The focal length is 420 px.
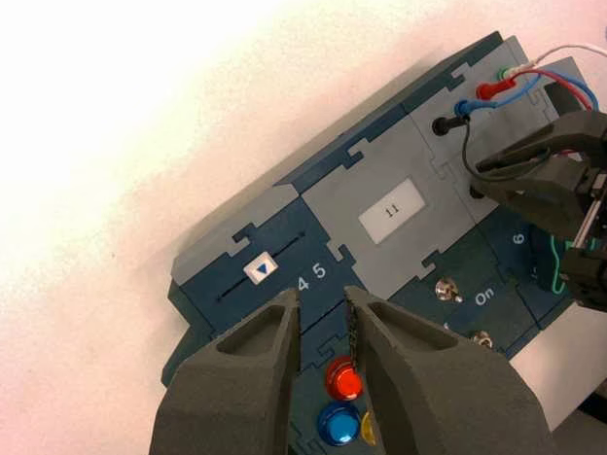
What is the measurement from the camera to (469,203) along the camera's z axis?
326 millimetres

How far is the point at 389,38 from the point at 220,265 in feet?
0.890

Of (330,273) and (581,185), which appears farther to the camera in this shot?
(330,273)

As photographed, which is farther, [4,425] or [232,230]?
[4,425]

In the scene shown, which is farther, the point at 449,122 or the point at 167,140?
the point at 167,140

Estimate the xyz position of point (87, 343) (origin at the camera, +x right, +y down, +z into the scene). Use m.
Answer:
(-0.178, 0.096, 0.341)

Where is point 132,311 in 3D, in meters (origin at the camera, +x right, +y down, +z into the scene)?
(-0.143, 0.071, 0.349)

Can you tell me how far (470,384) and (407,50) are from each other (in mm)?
388

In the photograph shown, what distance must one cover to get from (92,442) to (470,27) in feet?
1.691

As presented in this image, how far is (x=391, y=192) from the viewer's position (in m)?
0.309

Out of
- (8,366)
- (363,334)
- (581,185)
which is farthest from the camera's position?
(8,366)

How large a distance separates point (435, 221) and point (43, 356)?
32.8 centimetres

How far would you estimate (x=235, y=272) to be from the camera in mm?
281

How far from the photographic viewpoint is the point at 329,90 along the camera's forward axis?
0.383 m

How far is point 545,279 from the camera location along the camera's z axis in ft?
1.107

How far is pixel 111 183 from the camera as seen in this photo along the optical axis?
13.33 inches

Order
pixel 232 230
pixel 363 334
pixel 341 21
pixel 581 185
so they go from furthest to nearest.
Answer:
pixel 341 21 → pixel 232 230 → pixel 581 185 → pixel 363 334

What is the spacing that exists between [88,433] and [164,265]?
0.504 feet

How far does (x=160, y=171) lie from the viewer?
349 millimetres

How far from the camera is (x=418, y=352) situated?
0.286 ft

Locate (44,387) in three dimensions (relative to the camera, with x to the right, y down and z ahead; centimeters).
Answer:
(-21.0, 13.0, 33.4)

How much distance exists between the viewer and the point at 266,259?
282mm

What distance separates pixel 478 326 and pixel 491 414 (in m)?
0.287
